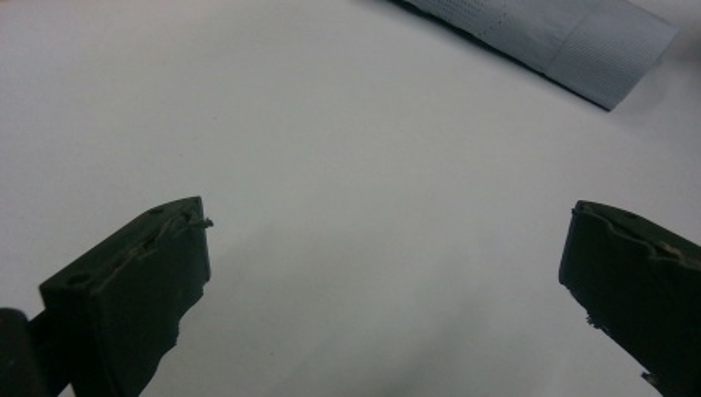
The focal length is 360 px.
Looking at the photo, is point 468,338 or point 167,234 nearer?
point 167,234

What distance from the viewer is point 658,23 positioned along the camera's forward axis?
0.778 ft

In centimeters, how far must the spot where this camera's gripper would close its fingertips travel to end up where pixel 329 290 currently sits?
5.2

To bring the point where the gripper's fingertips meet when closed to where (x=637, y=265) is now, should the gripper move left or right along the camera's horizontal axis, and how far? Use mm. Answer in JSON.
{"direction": "right", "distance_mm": 45}

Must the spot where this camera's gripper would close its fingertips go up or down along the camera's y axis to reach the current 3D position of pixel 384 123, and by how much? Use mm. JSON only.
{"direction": "up", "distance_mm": 53}

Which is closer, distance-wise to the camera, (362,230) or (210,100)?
(362,230)

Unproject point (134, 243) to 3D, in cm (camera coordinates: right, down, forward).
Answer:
(-4.0, 0.9, 6.7)

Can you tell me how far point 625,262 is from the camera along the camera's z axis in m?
0.070

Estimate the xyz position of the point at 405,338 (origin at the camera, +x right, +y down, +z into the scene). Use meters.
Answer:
(0.022, 0.055, 0.139)

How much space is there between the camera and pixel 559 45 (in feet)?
0.820

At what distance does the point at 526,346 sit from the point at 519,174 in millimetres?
100

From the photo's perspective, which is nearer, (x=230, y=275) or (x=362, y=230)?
(x=230, y=275)

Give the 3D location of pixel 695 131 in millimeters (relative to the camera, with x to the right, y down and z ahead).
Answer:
(239, -46, 245)

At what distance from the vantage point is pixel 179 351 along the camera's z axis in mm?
129

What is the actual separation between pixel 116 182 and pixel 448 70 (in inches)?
9.01

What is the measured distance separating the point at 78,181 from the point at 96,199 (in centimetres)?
1.7

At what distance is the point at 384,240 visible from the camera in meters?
0.168

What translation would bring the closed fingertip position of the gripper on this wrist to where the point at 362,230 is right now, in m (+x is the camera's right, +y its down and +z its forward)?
(-0.004, 0.009, 0.058)

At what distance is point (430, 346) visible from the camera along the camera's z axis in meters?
0.138

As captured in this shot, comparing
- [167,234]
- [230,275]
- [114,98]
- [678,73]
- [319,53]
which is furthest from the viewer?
[678,73]

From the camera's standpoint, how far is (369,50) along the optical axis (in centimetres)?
27.5

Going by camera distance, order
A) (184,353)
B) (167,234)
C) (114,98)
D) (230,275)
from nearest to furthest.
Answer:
(167,234)
(184,353)
(230,275)
(114,98)

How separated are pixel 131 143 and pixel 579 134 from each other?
27.2 centimetres

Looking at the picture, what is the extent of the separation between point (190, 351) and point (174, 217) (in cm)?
7.6

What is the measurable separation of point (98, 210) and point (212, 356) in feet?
0.298

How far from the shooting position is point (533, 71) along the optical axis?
27.6 centimetres

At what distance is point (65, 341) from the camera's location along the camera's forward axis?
0.055m
